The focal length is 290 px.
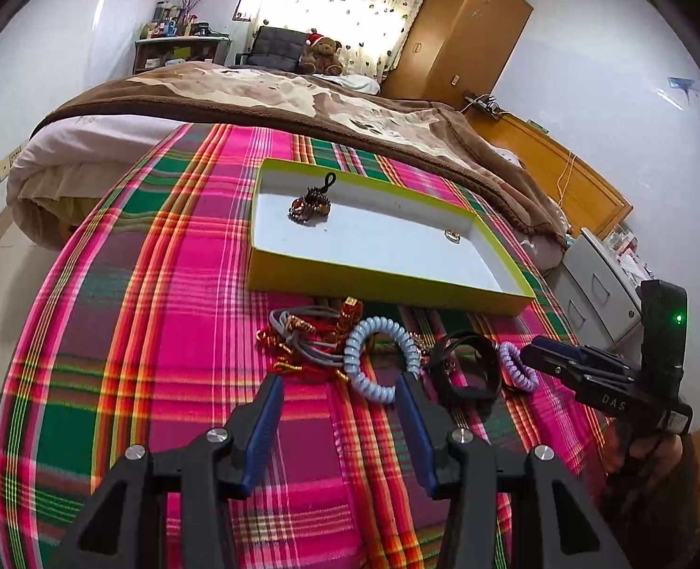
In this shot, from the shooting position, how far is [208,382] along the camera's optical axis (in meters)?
0.129

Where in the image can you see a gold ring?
(452, 237)

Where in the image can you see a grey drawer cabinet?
[596, 282]

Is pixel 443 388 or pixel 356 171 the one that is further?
pixel 356 171

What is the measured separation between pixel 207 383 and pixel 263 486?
6.0cm

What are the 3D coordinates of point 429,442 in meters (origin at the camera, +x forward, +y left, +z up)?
(0.074, -0.024, -0.046)

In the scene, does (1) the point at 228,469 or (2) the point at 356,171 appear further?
(2) the point at 356,171

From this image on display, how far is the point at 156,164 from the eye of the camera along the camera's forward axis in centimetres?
24.2

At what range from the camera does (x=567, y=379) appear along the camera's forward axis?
0.166 meters

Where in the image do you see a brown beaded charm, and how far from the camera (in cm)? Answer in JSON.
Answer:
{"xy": [309, 202], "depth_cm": 25.3}

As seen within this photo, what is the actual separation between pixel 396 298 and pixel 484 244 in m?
0.198

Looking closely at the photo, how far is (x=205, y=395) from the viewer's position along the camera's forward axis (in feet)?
0.406

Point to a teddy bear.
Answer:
(323, 52)

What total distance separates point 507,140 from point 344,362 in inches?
77.66

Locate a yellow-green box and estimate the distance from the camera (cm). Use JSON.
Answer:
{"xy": [389, 290], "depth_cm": 20.3}

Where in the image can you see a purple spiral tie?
(519, 365)

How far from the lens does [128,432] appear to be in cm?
9.2

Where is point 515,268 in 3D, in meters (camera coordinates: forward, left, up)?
(0.293, -0.190, 0.021)

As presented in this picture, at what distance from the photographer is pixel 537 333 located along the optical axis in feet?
0.918

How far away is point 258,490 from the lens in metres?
0.101

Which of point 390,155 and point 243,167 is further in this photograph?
point 390,155

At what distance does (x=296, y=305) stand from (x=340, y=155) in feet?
1.038

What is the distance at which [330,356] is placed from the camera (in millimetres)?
156
